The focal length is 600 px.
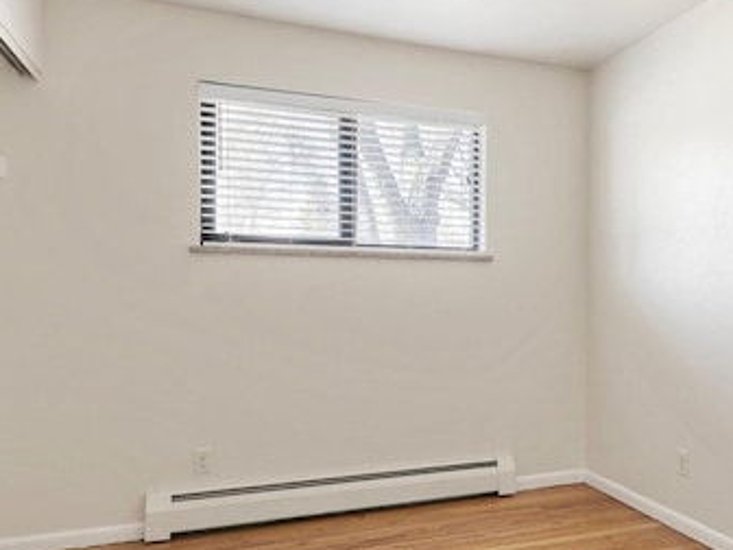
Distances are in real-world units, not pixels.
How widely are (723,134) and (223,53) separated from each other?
2313 mm

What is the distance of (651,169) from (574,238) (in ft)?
2.13

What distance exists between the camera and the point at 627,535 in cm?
253

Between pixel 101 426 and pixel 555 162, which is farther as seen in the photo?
pixel 555 162

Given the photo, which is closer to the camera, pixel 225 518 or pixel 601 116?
pixel 225 518

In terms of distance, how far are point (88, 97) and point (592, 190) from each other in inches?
101

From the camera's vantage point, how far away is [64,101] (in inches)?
115

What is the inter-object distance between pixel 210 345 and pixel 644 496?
7.56ft

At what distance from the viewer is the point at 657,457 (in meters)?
2.75

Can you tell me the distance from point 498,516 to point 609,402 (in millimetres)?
923

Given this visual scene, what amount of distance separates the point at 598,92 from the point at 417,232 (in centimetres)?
135

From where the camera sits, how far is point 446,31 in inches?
122

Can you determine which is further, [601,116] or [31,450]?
[601,116]

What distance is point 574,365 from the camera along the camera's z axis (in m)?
3.39

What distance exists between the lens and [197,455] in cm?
292

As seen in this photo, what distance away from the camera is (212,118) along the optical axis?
3.10 m

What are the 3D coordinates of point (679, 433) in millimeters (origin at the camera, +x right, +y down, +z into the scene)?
(1507, 760, 2617)

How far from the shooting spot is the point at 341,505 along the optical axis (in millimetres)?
2992

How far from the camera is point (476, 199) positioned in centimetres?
339

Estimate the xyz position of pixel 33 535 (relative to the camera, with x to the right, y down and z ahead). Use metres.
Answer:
(-1.41, 1.14, 2.76)

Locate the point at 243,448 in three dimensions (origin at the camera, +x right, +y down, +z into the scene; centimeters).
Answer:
(-58, 85, 297)
